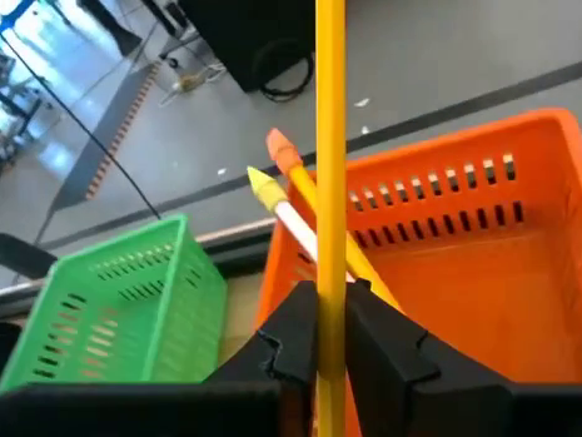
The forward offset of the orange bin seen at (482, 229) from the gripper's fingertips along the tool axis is 7cm.
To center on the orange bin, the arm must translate right.
